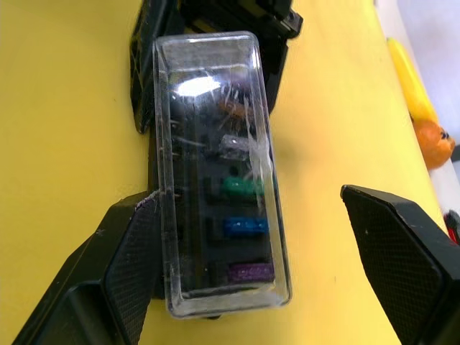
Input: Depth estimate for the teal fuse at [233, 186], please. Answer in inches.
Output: Approximately 4.4in.
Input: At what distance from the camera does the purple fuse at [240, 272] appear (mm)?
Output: Approximately 102mm.
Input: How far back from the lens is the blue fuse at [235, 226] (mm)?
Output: Approximately 107mm.
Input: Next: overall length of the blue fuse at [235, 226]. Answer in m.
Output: Approximately 0.017m.
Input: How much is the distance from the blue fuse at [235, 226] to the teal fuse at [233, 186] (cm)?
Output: Approximately 1.5cm.
